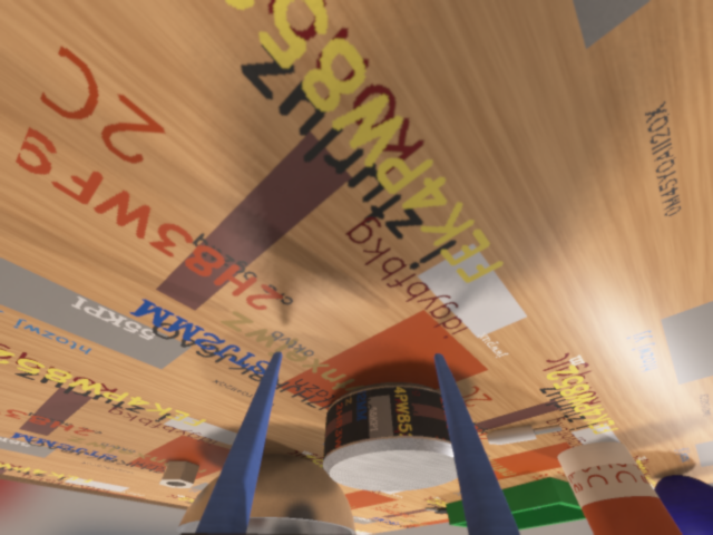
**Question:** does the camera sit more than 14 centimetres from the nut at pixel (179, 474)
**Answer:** Yes

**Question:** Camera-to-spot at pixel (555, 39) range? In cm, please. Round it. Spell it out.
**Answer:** Seven centimetres

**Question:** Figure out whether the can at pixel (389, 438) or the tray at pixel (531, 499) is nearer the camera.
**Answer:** The can

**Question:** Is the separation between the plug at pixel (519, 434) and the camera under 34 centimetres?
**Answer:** Yes

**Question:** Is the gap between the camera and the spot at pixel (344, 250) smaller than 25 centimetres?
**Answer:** Yes

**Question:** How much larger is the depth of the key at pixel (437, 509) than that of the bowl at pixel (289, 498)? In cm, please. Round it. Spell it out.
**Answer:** Eighteen centimetres

